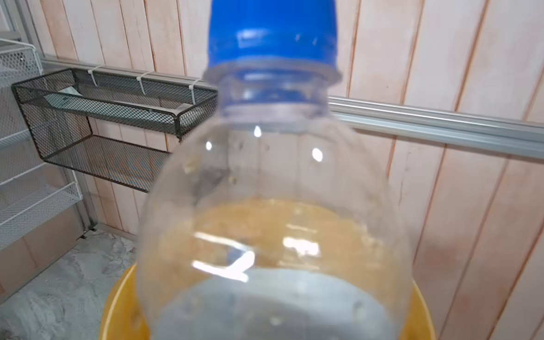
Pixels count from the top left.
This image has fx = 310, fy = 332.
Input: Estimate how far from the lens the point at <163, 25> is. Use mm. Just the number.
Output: 518
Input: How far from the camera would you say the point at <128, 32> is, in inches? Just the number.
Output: 21.7
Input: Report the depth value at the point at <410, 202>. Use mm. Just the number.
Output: 482
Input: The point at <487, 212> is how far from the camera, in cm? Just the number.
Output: 44.3
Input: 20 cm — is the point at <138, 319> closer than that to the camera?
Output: Nope
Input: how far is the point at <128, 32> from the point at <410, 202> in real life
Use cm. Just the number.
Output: 55.1
